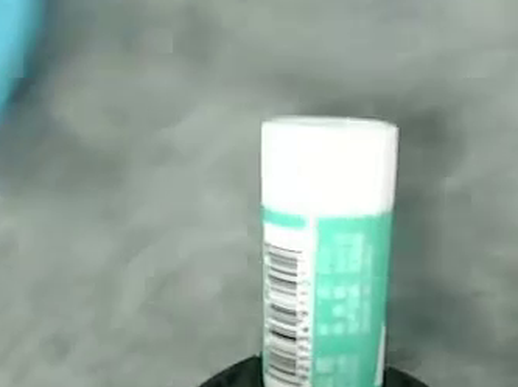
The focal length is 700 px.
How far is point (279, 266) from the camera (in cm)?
10.8
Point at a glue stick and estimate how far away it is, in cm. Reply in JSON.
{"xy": [327, 168], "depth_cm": 10.0}
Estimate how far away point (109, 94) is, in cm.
11.9
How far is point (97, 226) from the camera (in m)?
0.125
